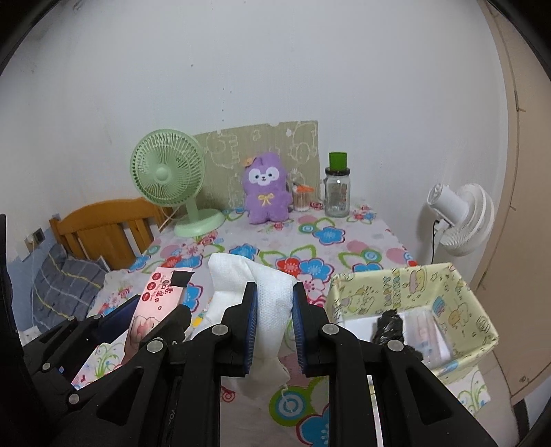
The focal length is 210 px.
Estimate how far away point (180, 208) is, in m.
0.76
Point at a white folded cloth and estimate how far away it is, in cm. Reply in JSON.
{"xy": [275, 304], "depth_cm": 11.8}
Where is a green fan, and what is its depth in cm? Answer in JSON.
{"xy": [167, 175], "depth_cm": 46.9}
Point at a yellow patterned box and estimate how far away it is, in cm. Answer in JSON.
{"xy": [413, 303], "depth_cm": 26.5}
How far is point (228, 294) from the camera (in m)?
0.14
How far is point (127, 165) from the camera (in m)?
0.67
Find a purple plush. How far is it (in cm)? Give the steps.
Position in the image: (265, 193)
Edge pixels: (244, 190), (287, 185)
Size in pixels = √((287 − 244)² + (190 − 185)²) = 43 px
True size ≈ 13.1 cm
Depth = focal length × true size ÷ size in pixels = 210 × 13.1 ÷ 43 = 64.0 cm
